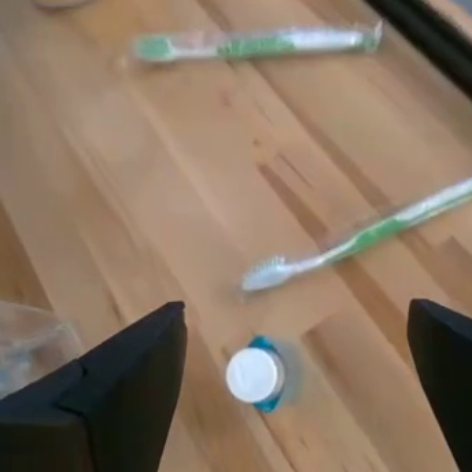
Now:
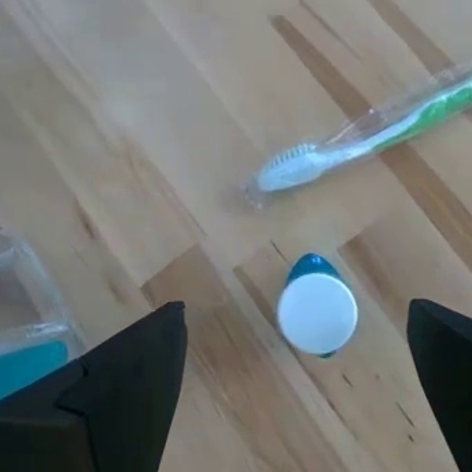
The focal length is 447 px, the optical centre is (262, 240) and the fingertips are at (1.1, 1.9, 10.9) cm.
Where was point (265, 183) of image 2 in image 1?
[246, 284]
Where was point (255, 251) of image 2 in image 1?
[238, 335]
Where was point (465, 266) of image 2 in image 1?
[397, 354]
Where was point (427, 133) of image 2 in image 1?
[367, 251]
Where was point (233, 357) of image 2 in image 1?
[216, 419]
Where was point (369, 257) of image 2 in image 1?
[323, 343]
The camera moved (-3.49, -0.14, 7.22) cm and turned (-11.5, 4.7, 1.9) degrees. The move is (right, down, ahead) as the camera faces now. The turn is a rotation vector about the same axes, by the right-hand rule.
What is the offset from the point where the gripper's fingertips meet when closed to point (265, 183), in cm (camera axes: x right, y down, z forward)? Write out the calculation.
Same point in image 1: (246, 284)
Lens distortion: small
Corrected for the turn = (246, 284) rotated by (11.5, -4.7, -1.9) degrees = (209, 195)
Parallax in x = 209 - 265 = -56 px
Pixels from centre = 209 - 262 = -53 px
Depth = (focal length * move right - pixels from centre * move ahead) / parallax = (447 * (-3.49) - (-53) * 7.22) / (-56) = (-1560.03 - (-382.66)) / (-56) = -1177.37 / (-56) = 21.0 cm
Right of the camera = (x - centre x) * depth / focal length = (265 - 262) * 21.0 / 447 = 0.1 cm
Down from the camera = (y - centre y) * depth / focal length = (183 - 240) * 21.0 / 447 = -2.7 cm
Offset = (right, down, depth) - fingertips = (0.1, -2.7, 21.0) - (1.1, 1.9, 10.9) = (-1.0, -4.6, 10.1) cm
Between the fingers? no
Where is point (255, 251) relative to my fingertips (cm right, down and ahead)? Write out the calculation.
Same point in image 1: (238, 335)
Lens distortion: small
Corrected for the turn = (238, 335) rotated by (11.5, -4.7, -1.9) degrees = (203, 246)
Parallax in x = 203 - 255 = -52 px
Pixels from centre = 203 - 262 = -59 px
Depth = (focal length * move right - pixels from centre * move ahead) / parallax = (447 * (-3.49) - (-59) * 7.22) / (-52) = (-1560.03 - (-425.98)) / (-52) = -1134.05 / (-52) = 21.8 cm
Right of the camera = (x - centre x) * depth / focal length = (255 - 262) * 21.8 / 447 = -0.3 cm
Down from the camera = (y - centre y) * depth / focal length = (251 - 240) * 21.8 / 447 = 0.5 cm
Offset = (right, down, depth) - fingertips = (-0.3, 0.5, 21.8) - (1.1, 1.9, 10.9) = (-1.4, -1.4, 10.9) cm
Between the fingers? no
